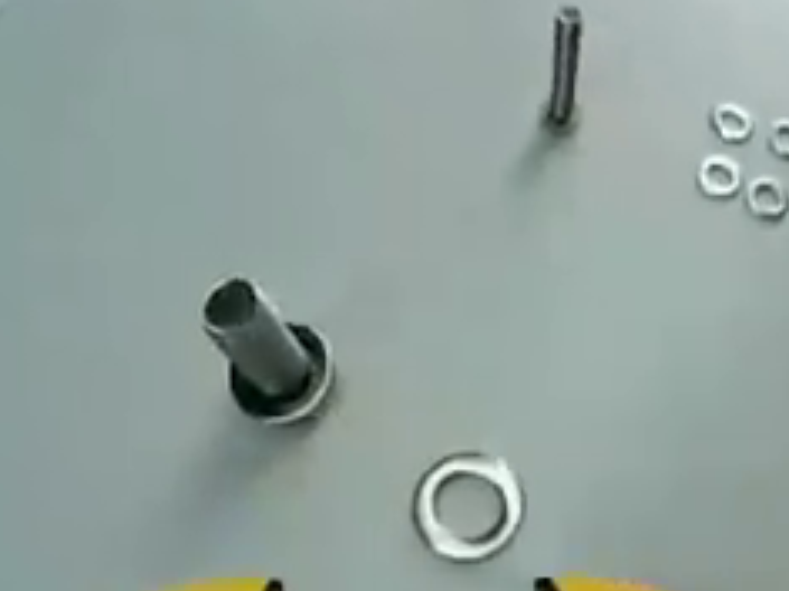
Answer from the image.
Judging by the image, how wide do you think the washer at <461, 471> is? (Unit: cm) 3.4 centimetres
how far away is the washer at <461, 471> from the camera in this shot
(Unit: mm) 218 millimetres
